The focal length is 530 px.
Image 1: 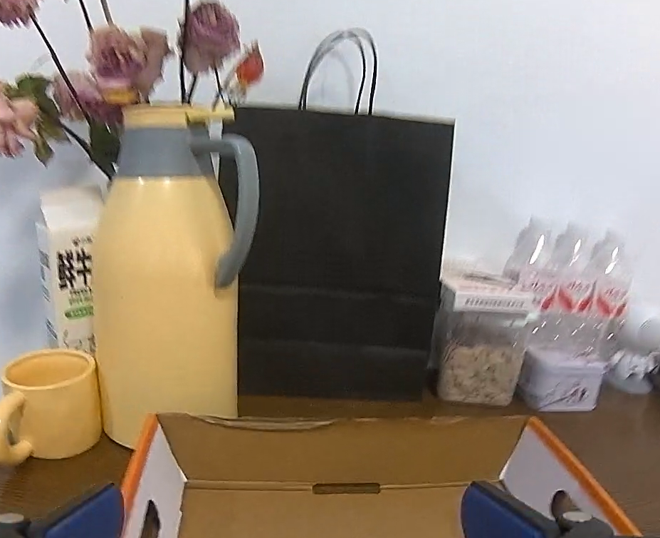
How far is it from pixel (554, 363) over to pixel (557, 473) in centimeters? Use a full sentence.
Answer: The 3D distance between pixel (554, 363) and pixel (557, 473) comes to 25.4 centimeters.
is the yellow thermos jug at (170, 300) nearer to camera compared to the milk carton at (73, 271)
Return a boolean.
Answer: true
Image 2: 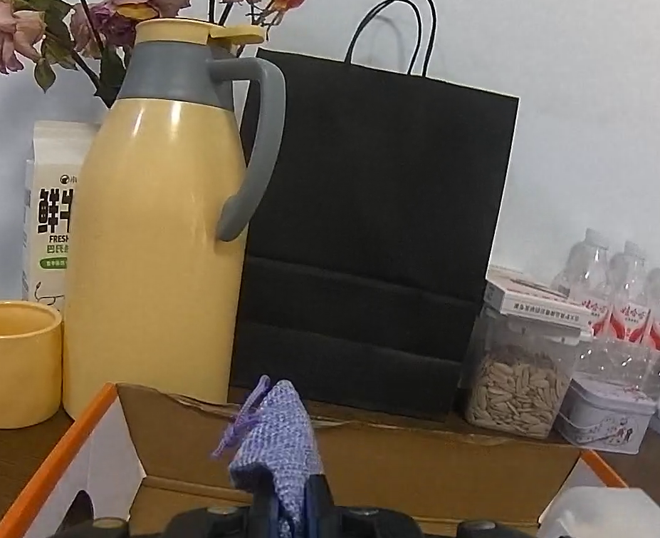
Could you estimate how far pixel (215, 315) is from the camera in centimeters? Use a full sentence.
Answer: The distance between the camera and pixel (215, 315) comes out to 38.2 centimeters.
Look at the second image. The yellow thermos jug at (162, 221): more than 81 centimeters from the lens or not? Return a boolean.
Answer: false
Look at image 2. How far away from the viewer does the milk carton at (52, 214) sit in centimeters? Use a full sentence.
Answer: The z-distance from the camera to the milk carton at (52, 214) is 41.8 centimeters.
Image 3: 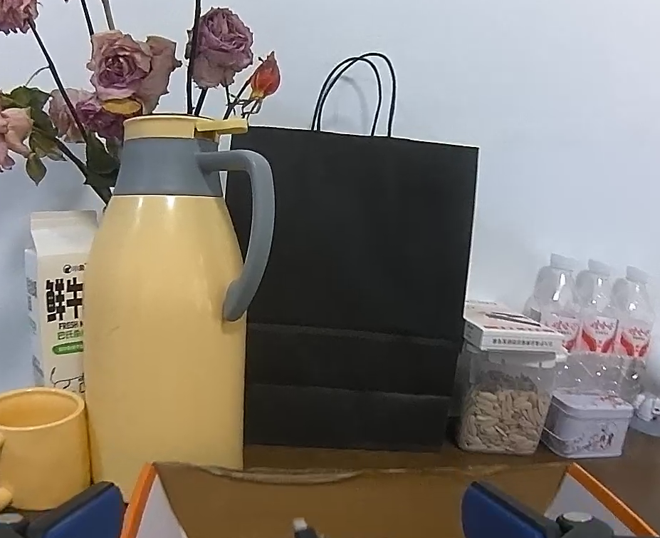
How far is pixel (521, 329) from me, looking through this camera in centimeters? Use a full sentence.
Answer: By my estimate, pixel (521, 329) is 51.6 centimeters from the camera.
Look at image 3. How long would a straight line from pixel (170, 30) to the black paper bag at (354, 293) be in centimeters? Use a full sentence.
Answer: The vector from pixel (170, 30) to the black paper bag at (354, 293) has a length of 39.4 centimeters.
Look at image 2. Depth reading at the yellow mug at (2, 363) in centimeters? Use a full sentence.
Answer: The depth of the yellow mug at (2, 363) is 32.6 centimeters.
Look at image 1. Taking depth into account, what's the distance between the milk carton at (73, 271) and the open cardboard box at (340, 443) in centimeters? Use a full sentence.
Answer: The milk carton at (73, 271) and the open cardboard box at (340, 443) are 31.6 centimeters apart.
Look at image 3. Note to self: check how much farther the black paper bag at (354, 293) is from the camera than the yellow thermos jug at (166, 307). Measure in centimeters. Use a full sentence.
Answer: Subtracting the depth of the yellow thermos jug at (166, 307) from that of the black paper bag at (354, 293) gives 16.2 centimeters.
